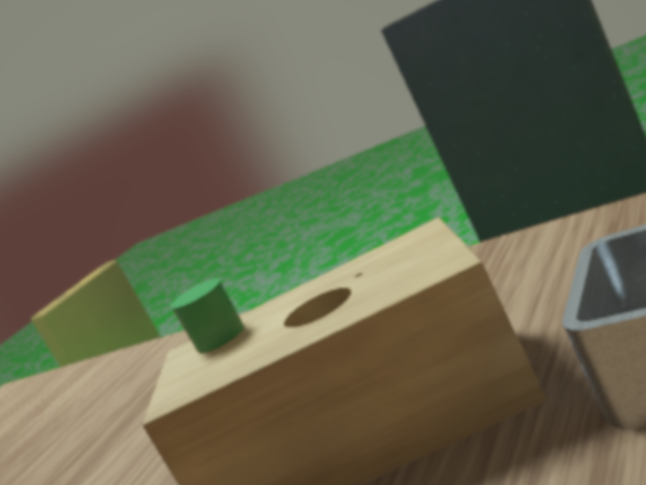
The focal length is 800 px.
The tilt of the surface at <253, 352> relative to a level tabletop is 0 deg.
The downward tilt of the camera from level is 13 deg.
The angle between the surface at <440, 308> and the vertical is 0 deg.
